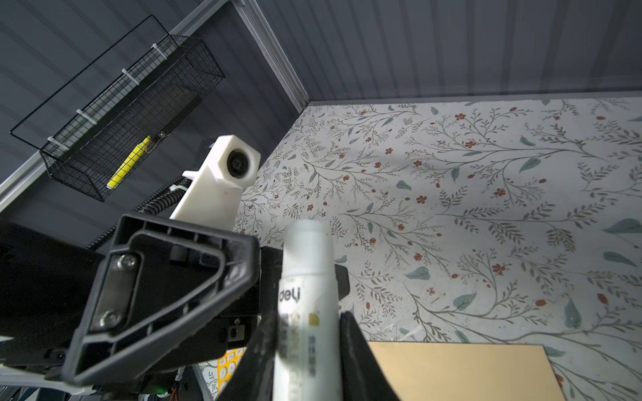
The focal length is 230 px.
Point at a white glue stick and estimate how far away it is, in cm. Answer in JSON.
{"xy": [308, 358], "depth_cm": 7.3}
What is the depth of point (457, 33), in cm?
42.2
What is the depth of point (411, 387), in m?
0.27
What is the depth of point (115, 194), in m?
0.58
